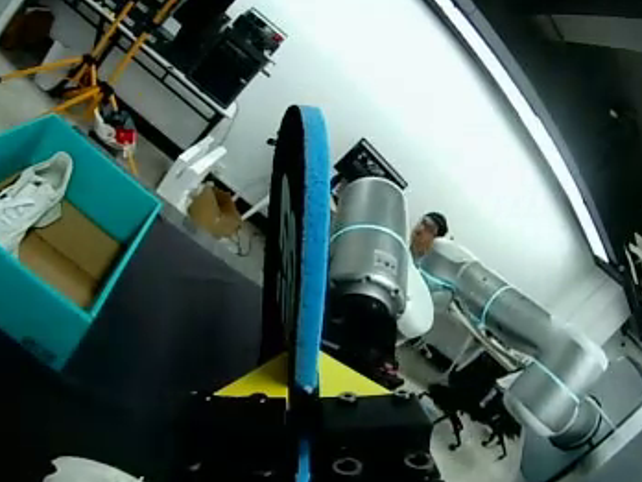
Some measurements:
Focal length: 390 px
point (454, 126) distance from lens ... 10.6 feet
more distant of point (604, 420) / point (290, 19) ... Point (290, 19)
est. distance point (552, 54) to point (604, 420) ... 10.3 feet
